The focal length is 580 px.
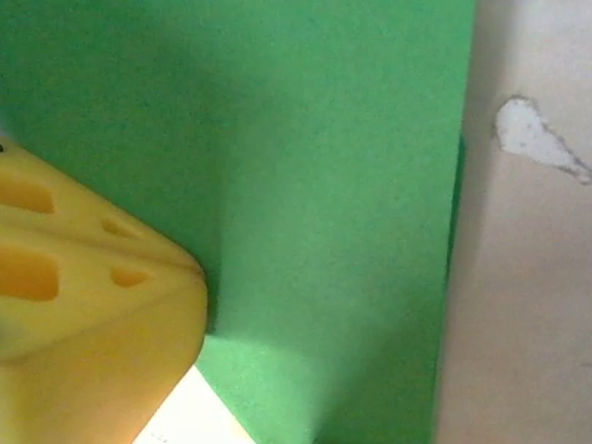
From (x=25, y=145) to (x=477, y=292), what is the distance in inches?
2.83

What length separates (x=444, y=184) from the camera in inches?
2.53

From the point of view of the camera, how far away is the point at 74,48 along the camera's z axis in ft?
0.271

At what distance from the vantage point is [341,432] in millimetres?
84

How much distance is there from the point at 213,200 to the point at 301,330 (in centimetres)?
2.2

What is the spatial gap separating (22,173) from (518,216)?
0.068 metres

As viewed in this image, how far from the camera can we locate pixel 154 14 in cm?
7.5

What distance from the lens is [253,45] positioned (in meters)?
0.070

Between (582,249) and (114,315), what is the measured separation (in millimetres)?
52

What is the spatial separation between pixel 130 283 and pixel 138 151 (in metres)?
0.019

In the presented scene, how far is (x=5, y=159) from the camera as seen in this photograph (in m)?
0.087

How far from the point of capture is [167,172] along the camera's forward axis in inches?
3.28

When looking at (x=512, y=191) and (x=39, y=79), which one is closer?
(x=512, y=191)

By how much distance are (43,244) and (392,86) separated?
4.5 centimetres

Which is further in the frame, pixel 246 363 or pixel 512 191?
pixel 246 363

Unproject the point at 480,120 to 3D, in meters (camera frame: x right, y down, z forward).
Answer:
(0.020, -0.011, 0.063)

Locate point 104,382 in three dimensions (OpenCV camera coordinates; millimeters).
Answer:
(-23, 19, 68)

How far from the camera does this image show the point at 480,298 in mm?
69

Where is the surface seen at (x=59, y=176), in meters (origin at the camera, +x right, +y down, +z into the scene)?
(-0.036, -0.007, 0.090)

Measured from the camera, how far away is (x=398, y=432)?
0.260ft

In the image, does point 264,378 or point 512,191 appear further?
point 264,378
